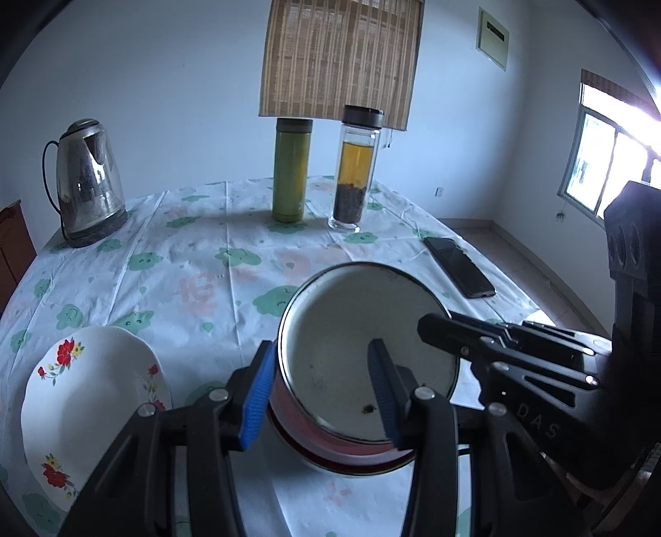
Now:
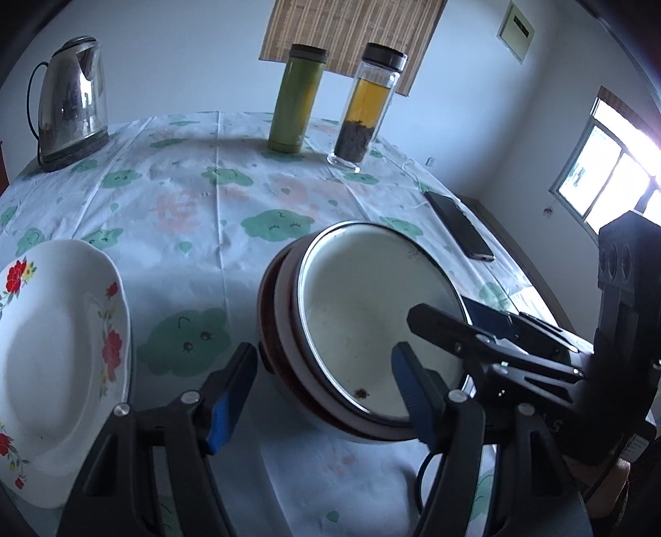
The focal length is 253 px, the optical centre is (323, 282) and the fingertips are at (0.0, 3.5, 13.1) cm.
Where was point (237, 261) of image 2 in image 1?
[251, 337]
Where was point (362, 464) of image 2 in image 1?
[357, 496]
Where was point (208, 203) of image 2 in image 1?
[224, 284]
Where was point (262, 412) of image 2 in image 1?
[275, 457]
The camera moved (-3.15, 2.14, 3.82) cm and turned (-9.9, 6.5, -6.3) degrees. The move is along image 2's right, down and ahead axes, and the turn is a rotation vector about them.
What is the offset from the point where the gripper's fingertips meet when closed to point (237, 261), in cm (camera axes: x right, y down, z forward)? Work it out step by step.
Same point in image 1: (251, 337)
Lens distortion: too large to triangulate
Estimated depth ≈ 19.8 cm
Right of the camera ≈ -7.0 cm
Down from the camera ≈ -1.7 cm
Offset = (right, down, depth) - fingertips = (-7.0, -1.7, 19.8) - (0.0, 3.5, 13.1) = (-7.0, -5.2, 6.7) cm
Between the fingers? no
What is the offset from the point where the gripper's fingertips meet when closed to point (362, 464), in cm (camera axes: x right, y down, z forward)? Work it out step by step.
Same point in image 1: (357, 496)
Lens distortion: too large to triangulate
Estimated depth ≈ 12.4 cm
Right of the camera ≈ 2.4 cm
Down from the camera ≈ 11.1 cm
Offset = (right, down, depth) - fingertips = (2.4, 11.1, 12.4) - (0.0, 3.5, 13.1) = (2.4, 7.6, -0.7) cm
Between the fingers? no
